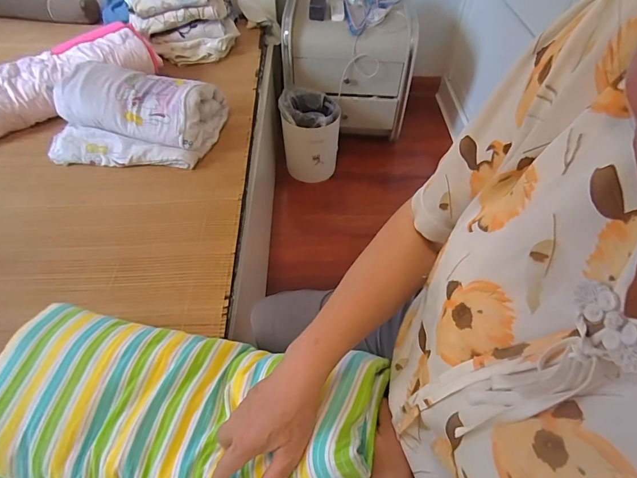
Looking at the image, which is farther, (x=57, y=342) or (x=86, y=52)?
(x=86, y=52)

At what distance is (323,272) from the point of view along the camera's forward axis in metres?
1.16

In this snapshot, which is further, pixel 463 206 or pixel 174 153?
pixel 174 153

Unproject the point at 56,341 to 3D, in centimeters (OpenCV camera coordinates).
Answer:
(-35.3, 13.9, 52.3)

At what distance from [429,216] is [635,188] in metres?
0.18

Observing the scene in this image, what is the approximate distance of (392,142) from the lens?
1.61 m

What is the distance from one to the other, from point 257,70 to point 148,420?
108.5 centimetres

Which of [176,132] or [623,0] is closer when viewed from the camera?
[623,0]

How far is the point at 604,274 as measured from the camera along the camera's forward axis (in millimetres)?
200

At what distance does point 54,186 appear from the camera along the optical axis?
86.8 centimetres

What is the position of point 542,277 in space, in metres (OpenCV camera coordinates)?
(0.143, 0.025, 0.235)

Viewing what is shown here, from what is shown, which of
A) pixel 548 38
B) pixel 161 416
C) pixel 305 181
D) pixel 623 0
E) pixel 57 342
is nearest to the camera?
pixel 623 0

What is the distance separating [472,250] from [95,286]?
2.214 ft

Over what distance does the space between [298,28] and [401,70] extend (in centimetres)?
40.2

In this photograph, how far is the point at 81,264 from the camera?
2.406 ft

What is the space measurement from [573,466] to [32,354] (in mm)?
606

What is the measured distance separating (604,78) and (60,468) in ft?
2.03

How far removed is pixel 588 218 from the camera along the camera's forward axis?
0.696 feet

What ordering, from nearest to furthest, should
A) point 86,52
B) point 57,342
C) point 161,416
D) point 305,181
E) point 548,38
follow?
point 548,38 < point 161,416 < point 57,342 < point 86,52 < point 305,181

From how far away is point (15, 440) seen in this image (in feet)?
1.49

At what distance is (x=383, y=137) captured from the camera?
1608 mm

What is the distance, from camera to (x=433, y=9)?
66.99 inches

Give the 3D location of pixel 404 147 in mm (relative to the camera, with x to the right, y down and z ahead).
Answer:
(371, -393, 1604)
